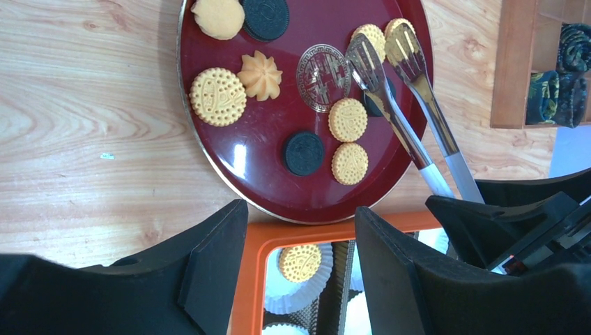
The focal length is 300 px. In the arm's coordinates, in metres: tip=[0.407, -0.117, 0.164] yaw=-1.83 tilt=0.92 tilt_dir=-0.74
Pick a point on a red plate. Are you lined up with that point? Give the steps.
Red plate: pixel (311, 200)
Going straight down, the gripper lands at: (224, 179)
Error right in the image ≈ 0.103 m
Error up in the image ≈ -0.031 m
Image right, in the arm's axes = (cos(yaw), sin(yaw)) = (cos(-1.83), sin(-1.83)) = (-0.256, -0.967)
Image up, in the arm's axes = (-sin(yaw), cos(yaw)) = (0.967, -0.256)
Move = error right × image right + error up × image up = 0.103 × (-0.256, -0.967) + (-0.031) × (0.967, -0.256) = (-0.056, -0.092) m
Goal = tip + move = (0.407, -0.117) + (-0.056, -0.092) = (0.351, -0.209) m
Length of the move = √((-0.056)² + (-0.092)²) = 0.108 m
Lined up (within 0.02 m)? 0.108 ≥ 0.02, so no
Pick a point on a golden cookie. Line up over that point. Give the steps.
Golden cookie: pixel (216, 94)
Going straight down, the gripper lands at: (224, 179)
Error right in the image ≈ -0.004 m
Error up in the image ≈ 0.071 m
Image right, in the arm's axes = (cos(yaw), sin(yaw)) = (cos(-1.83), sin(-1.83)) = (-0.256, -0.967)
Image up, in the arm's axes = (-sin(yaw), cos(yaw)) = (0.967, -0.256)
Move = error right × image right + error up × image up = -0.004 × (-0.256, -0.967) + 0.071 × (0.967, -0.256) = (0.070, -0.014) m
Goal = tip + move = (0.407, -0.117) + (0.070, -0.014) = (0.477, -0.131) m
Length of the move = √(0.070² + (-0.014)²) = 0.071 m
Lined up before moving (within 0.02 m)? 0.071 ≥ 0.02, so no
